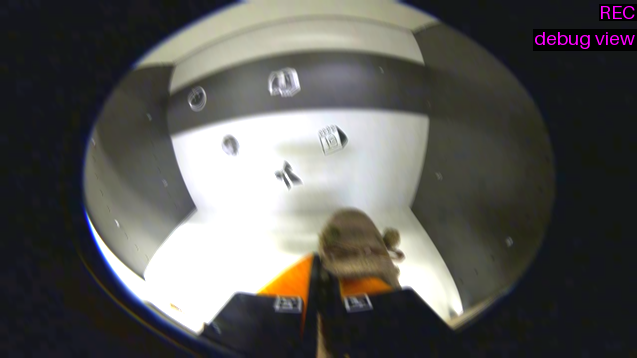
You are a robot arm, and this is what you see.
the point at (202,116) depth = 207 mm
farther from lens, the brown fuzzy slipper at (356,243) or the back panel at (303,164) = The back panel
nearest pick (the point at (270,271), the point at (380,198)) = The point at (270,271)
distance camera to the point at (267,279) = 170 mm
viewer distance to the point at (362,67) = 173 mm
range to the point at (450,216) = 165 mm
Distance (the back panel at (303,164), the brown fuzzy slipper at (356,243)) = 176 mm
